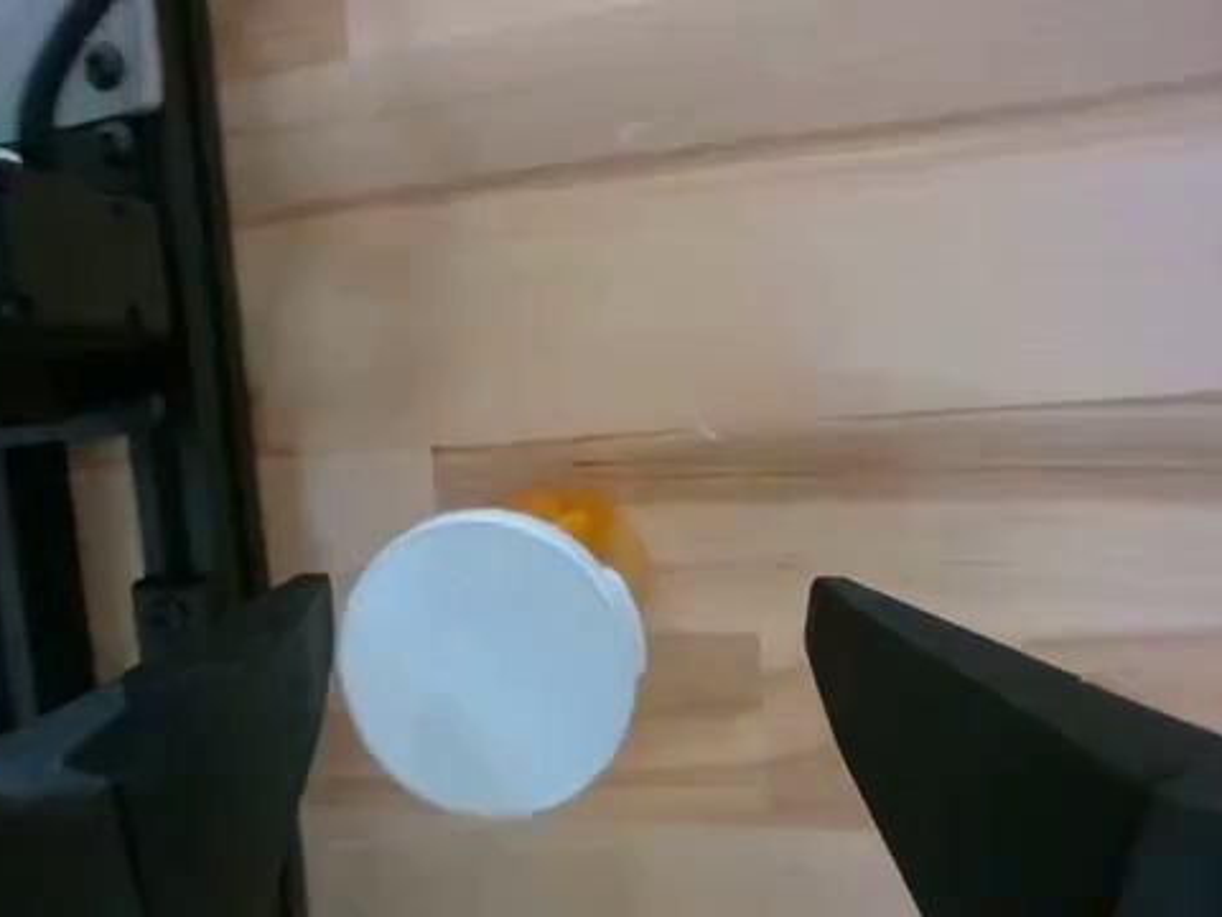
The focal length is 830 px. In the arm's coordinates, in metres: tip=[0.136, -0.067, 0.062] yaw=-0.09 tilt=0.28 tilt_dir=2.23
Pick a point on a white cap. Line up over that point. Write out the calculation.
White cap: pixel (492, 663)
Spot straight below the gripper: (581, 589)
Gap right in the image ≈ -0.014 m
Gap up in the image ≈ -0.013 m
Image right, in the arm's axes = (cos(yaw), sin(yaw)) = (cos(-0.09), sin(-0.09)) = (0.996, -0.090)
Image up, in the arm's axes = (-sin(yaw), cos(yaw)) = (0.090, 0.996)
Move = gap right × image right + gap up × image up = -0.014 × (0.996, -0.090) + (-0.013) × (0.090, 0.996) = (-0.015, -0.012) m
Target = tip + move = (0.136, -0.067) + (-0.015, -0.012) = (0.121, -0.079) m
Length of the move = √((-0.015)² + (-0.012)²) = 0.019 m
Lined up before moving (within 0.02 m)? 0.019 < 0.02, so yes
